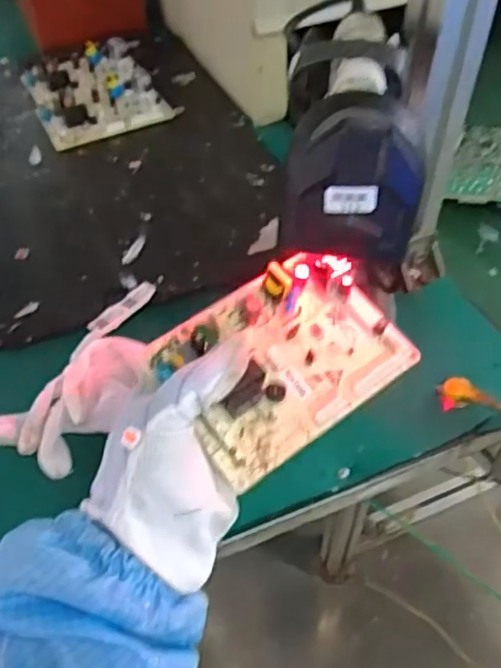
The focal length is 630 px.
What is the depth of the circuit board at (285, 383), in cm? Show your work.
Endpoints: (208, 458), (396, 323)
Actual size ≈ 13.4 cm
Size in the image = √((396 − 208)² + (458 − 323)²) = 231 px
Distance = focal length × actual size / size in the image = 630 × 13.4 / 231 = 36.5 cm
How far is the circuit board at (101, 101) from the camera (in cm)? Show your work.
Endpoints: (38, 117), (149, 73)
Actual size ≈ 14.6 cm
Size in the image = √((149 − 38)² + (117 − 73)²) = 119 px
Distance = focal length × actual size / size in the image = 630 × 14.6 / 119 = 77.3 cm
